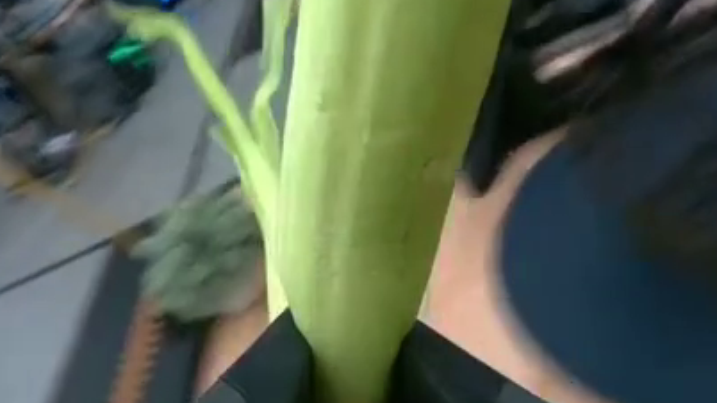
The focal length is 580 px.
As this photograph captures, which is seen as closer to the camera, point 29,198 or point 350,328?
point 350,328

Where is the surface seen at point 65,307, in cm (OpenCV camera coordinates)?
(-150.4, 54.2, 277.3)

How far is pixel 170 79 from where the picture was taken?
15.388ft

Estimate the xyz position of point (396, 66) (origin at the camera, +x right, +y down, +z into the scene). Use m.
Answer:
(0.005, -0.017, 0.076)

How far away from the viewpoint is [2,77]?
13.757 ft

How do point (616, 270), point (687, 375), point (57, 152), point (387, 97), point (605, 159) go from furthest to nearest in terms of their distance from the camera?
point (57, 152) → point (605, 159) → point (616, 270) → point (687, 375) → point (387, 97)

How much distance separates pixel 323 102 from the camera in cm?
7.9

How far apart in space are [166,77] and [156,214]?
2135mm

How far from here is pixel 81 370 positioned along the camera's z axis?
228.5 cm

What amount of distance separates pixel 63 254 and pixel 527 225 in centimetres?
331.7

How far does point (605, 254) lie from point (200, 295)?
382 mm

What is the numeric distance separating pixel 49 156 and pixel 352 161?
194.60 inches

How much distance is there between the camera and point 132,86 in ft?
15.68

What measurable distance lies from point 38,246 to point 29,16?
87.29 inches

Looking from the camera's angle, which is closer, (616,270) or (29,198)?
(616,270)

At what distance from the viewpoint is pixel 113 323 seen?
7.973 ft

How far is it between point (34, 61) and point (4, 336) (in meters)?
2.44

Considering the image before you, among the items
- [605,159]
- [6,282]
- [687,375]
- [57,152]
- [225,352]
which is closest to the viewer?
[687,375]

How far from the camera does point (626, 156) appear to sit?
0.54 meters

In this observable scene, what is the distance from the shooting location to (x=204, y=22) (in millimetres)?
5087

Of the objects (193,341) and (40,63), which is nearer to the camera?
(193,341)

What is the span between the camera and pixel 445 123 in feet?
0.27

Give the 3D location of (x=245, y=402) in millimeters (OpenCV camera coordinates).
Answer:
(-14, 24, 67)
